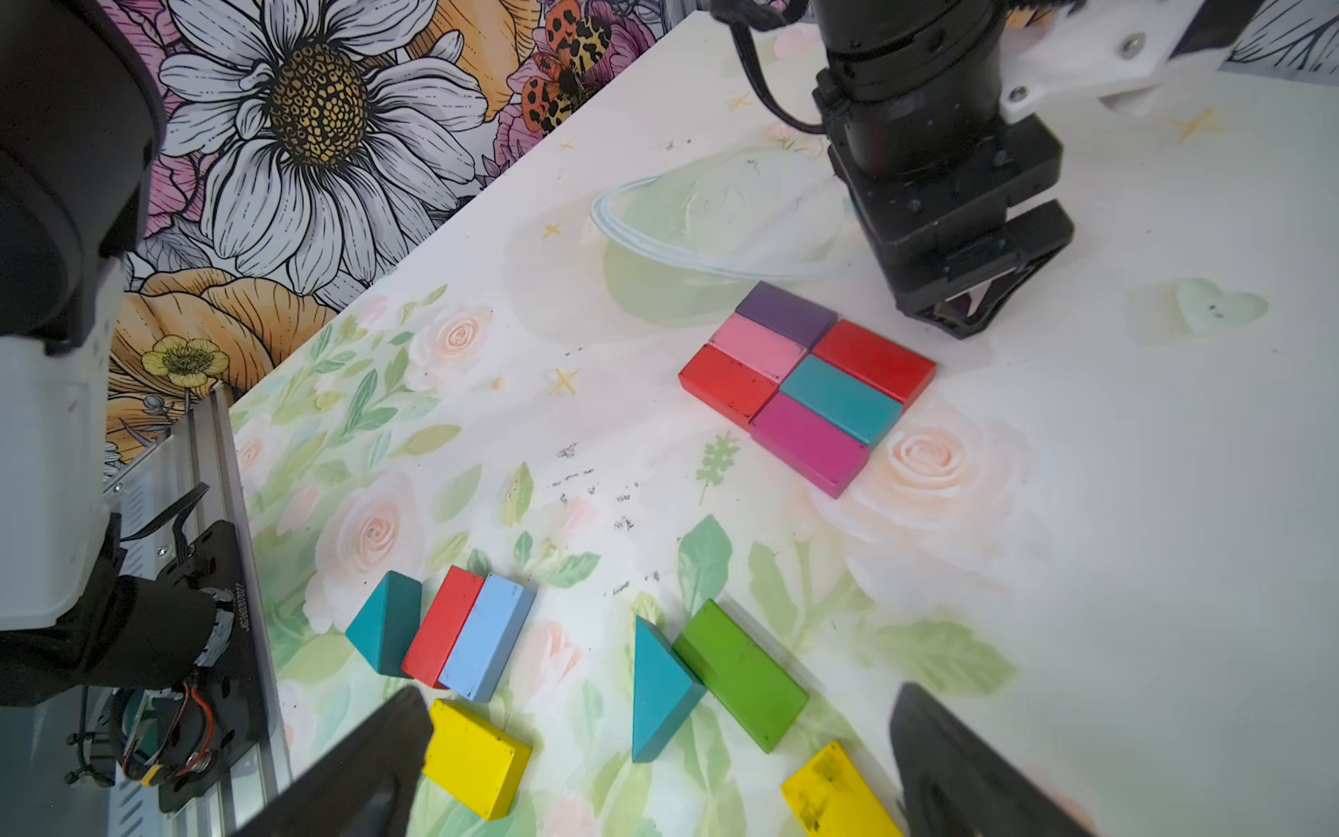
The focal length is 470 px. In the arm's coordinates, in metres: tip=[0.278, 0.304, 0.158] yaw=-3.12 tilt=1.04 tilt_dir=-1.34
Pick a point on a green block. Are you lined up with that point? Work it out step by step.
Green block: at (738, 675)
Spot straight below the gripper: (759, 726)
Gap right in the image ≈ -0.008 m
Gap up in the image ≈ 0.019 m
Image right, in the arm's axes = (cos(yaw), sin(yaw)) = (cos(-3.12), sin(-3.12)) = (-1.000, -0.022)
Image up, in the arm's axes = (-sin(yaw), cos(yaw)) = (0.022, -1.000)
Move = gap right × image right + gap up × image up = -0.008 × (-1.000, -0.022) + 0.019 × (0.022, -1.000) = (0.008, -0.019) m
Target = tip + move = (0.278, 0.304) + (0.008, -0.019) = (0.286, 0.285) m
Length of the move = √(0.008² + (-0.019)²) = 0.021 m
Lined up (within 0.02 m)? 0.021 ≥ 0.02, so no
